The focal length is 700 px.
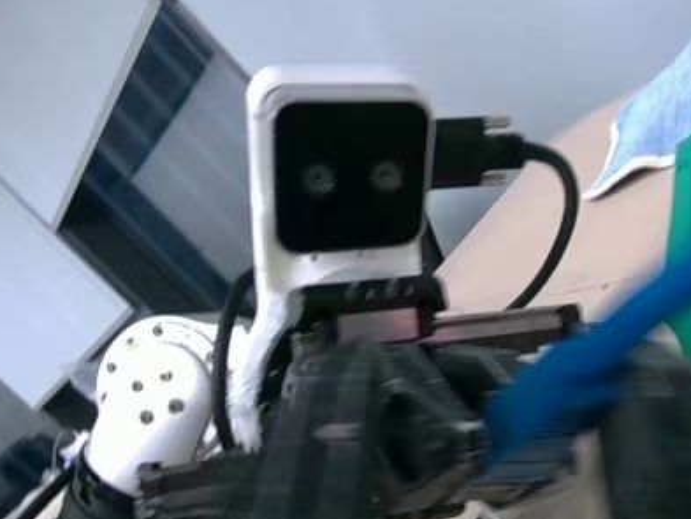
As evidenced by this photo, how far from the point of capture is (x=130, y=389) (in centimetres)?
27.3

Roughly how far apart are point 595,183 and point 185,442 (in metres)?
0.461

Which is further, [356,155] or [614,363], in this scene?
[356,155]

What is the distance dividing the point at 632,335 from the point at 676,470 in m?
0.015

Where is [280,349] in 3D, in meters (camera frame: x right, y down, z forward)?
(-0.016, 0.023, 0.175)

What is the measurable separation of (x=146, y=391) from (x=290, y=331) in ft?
0.402

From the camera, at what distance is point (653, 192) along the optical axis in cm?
50.2

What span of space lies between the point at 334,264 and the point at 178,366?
11.7 cm

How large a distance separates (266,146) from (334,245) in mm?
31

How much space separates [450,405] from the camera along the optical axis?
9.5 cm

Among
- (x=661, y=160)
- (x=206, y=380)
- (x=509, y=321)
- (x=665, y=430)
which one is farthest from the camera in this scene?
(x=661, y=160)

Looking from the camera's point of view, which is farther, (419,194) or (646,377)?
(419,194)

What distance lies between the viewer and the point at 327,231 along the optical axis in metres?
0.182

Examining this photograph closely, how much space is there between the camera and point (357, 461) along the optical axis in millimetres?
68

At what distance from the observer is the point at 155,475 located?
162mm

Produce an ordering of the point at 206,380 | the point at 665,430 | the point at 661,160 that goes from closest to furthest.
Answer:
1. the point at 665,430
2. the point at 206,380
3. the point at 661,160

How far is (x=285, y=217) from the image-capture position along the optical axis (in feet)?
0.584

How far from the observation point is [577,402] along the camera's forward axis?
7.6 centimetres

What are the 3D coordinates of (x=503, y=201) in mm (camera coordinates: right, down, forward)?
(183, -67, 790)

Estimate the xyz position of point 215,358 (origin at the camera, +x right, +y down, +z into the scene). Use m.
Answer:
(-0.046, 0.035, 0.251)

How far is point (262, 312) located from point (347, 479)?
0.388ft

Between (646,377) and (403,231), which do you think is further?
(403,231)

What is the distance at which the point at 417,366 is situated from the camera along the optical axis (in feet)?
0.409
